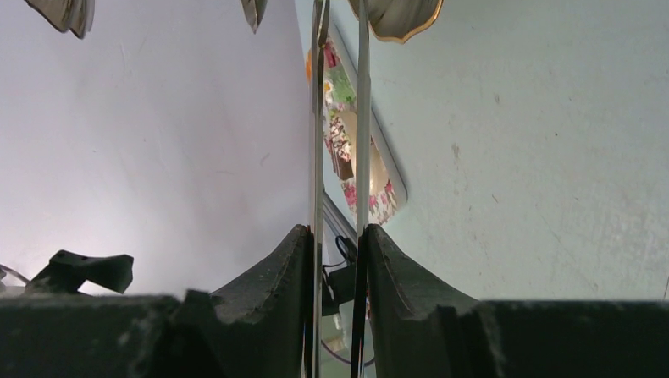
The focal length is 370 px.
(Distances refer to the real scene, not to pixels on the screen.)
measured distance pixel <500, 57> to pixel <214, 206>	763 mm
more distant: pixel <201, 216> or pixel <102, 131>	pixel <201, 216>
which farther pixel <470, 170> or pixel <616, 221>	pixel <470, 170>
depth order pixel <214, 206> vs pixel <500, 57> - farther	pixel <214, 206>
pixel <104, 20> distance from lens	661 mm
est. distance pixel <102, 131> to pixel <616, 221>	834 mm
